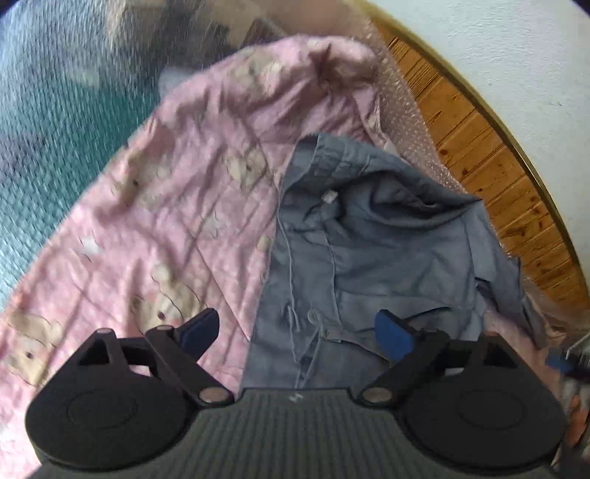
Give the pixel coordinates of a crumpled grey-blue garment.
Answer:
(384, 251)

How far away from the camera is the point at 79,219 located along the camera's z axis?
17.6 cm

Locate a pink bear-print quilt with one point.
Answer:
(177, 221)

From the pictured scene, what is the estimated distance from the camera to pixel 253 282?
237 millimetres

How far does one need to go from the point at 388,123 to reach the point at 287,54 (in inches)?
7.37

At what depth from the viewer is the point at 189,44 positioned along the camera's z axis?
0.892ft

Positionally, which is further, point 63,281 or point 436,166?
point 436,166

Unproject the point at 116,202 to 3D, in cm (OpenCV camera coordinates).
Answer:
(-14.8, -4.2, 19.1)

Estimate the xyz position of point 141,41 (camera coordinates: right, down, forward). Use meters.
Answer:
(-0.188, -0.256, 0.219)

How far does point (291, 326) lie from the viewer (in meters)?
0.232

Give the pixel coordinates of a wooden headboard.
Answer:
[490,162]

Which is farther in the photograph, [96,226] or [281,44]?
[281,44]

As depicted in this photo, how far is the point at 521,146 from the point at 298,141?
0.422 meters

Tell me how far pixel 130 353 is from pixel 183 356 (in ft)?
0.080

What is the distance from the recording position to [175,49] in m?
0.264

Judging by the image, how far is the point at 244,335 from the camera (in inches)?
8.26

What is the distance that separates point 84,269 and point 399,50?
47.5 centimetres

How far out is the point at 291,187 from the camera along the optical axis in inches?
11.50

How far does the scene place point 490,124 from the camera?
35.4cm

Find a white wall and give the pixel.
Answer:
(516, 55)

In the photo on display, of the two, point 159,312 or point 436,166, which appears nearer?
point 159,312
